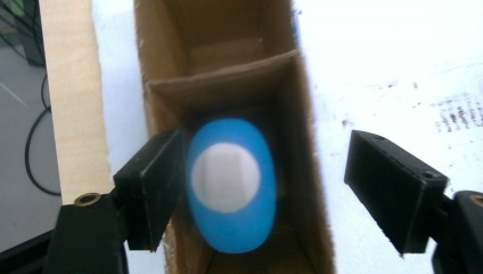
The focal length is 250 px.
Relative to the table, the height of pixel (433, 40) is 0 millimeters.
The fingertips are 198 millimeters off the table.
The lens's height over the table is 312 millimeters.
